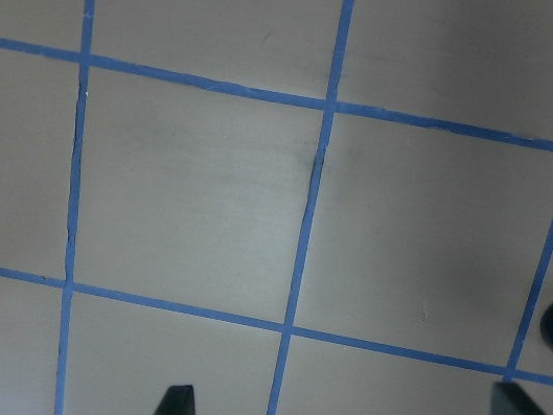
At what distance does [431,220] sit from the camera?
18.66 inches

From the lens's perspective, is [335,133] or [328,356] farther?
[328,356]

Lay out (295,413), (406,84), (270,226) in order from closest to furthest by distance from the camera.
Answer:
(406,84), (270,226), (295,413)

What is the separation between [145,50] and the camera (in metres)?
0.473

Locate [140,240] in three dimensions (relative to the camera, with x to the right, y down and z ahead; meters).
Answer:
(-0.142, 0.035, 0.513)

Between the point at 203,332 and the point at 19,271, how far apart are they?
0.209m

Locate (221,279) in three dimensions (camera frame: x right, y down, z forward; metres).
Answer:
(-0.058, 0.076, 0.512)

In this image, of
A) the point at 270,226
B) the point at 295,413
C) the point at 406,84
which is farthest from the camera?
the point at 295,413

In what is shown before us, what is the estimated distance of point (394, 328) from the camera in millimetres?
501

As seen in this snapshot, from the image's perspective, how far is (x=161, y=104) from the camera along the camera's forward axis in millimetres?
482

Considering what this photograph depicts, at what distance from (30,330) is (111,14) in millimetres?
350

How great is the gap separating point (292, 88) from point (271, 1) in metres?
0.080

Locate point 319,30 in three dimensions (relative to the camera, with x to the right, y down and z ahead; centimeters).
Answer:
(4.0, -16.4, 45.1)

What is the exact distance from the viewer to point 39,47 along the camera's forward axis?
485mm

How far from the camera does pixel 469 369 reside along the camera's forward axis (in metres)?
0.501

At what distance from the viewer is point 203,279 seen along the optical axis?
0.514 m

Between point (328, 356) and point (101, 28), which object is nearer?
point (101, 28)

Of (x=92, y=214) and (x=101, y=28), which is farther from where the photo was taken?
(x=92, y=214)

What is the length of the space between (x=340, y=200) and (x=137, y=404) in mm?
328

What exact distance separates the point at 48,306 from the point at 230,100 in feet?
0.992

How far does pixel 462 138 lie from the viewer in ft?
1.492

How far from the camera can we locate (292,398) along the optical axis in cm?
53.1

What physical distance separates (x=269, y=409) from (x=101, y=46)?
416mm
